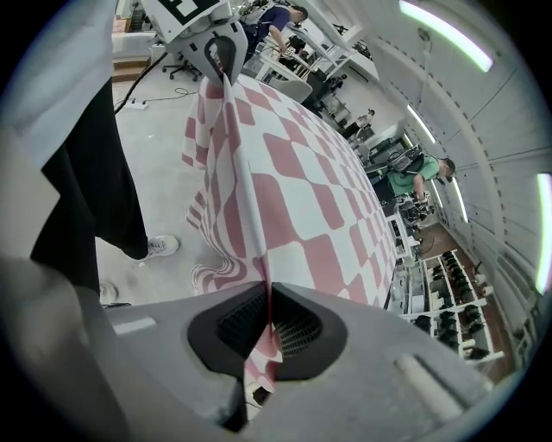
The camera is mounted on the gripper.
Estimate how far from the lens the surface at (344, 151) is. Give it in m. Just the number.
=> 0.470
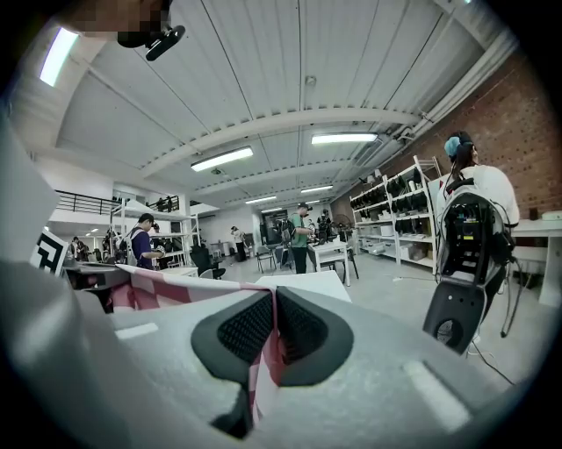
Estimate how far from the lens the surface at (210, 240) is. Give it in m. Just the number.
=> 4.991
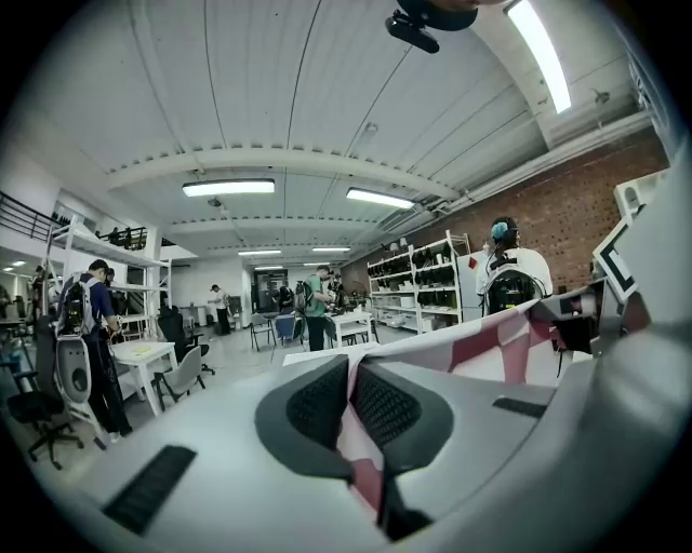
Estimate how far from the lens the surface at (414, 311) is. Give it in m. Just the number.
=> 3.499
